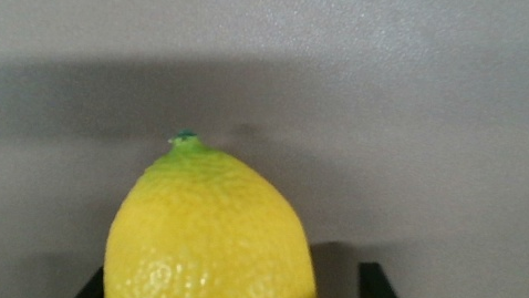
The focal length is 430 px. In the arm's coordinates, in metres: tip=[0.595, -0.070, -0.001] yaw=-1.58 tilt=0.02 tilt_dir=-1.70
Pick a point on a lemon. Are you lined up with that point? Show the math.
Lemon: pixel (207, 266)
Going straight down, the gripper lands at: (242, 272)
Error right in the picture ≈ -0.006 m
Error up in the picture ≈ 0.028 m
Picture right, in the arm's axes = (cos(yaw), sin(yaw)) = (cos(-1.58), sin(-1.58)) = (-0.009, -1.000)
Picture up, in the arm's axes = (-sin(yaw), cos(yaw)) = (1.000, -0.009)
Move = error right · picture right + error up · picture up = -0.006 · (-0.009, -1.000) + 0.028 · (1.000, -0.009) = (0.028, 0.006) m
New position = tip + move = (0.595, -0.070) + (0.028, 0.006) = (0.623, -0.064) m
Length of the move = √(0.028² + 0.006²) = 0.029 m
Lined up (within 0.02 m)? 0.029 ≥ 0.02, so no
